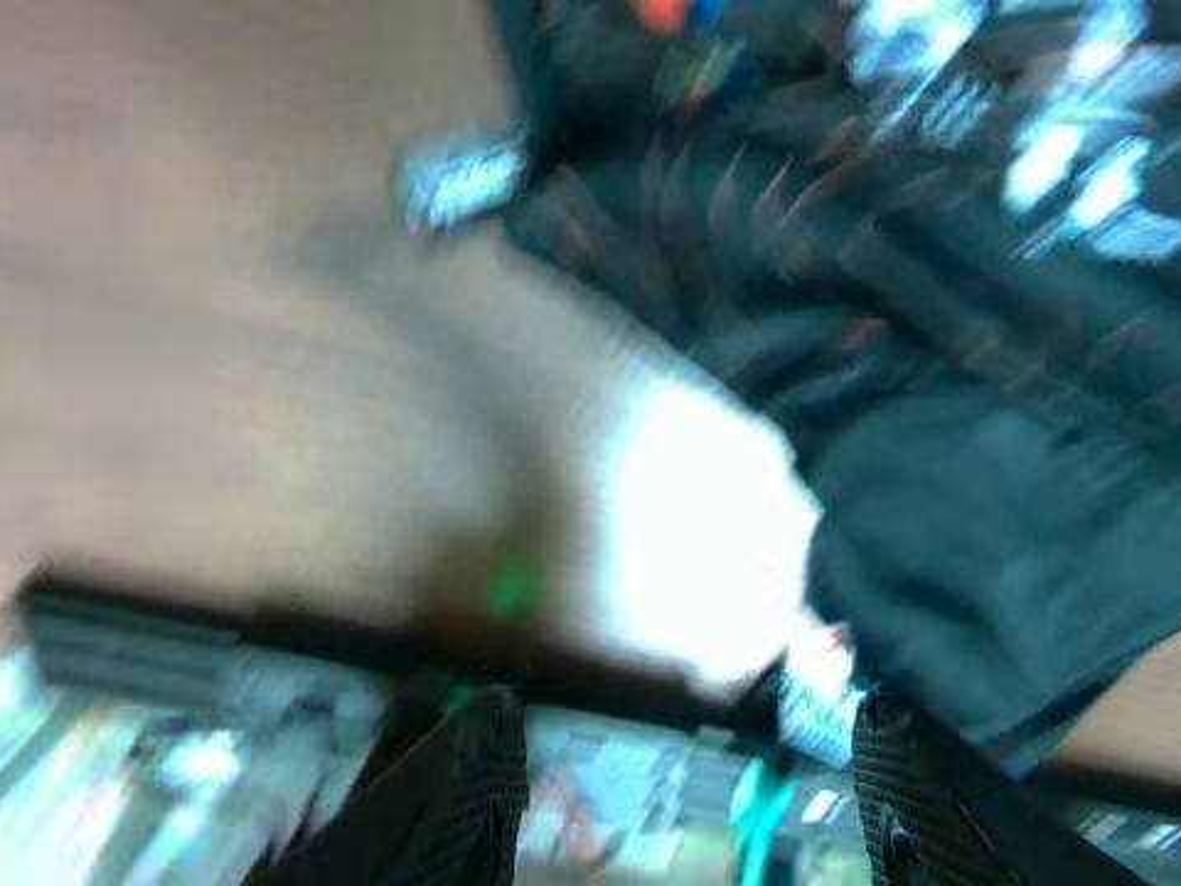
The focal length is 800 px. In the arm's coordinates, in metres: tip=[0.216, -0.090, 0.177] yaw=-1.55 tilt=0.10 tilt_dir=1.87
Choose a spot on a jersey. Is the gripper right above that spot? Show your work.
Jersey: pixel (1054, 422)
Spot straight below the gripper: (745, 280)
Error right in the picture ≈ 0.107 m
Error up in the picture ≈ -0.044 m
Picture right, in the arm's axes = (cos(yaw), sin(yaw)) = (cos(-1.55), sin(-1.55)) = (0.021, -1.000)
Picture up, in the arm's axes = (-sin(yaw), cos(yaw)) = (1.000, 0.021)
Move = error right × picture right + error up × picture up = 0.107 × (0.021, -1.000) + (-0.044) × (1.000, 0.021) = (-0.042, -0.108) m
Target = tip + move = (0.216, -0.090) + (-0.042, -0.108) = (0.174, -0.198) m
Distance to move = √((-0.042)² + (-0.108)²) = 0.116 m
Lined up (within 0.02 m)? 0.116 ≥ 0.02, so no
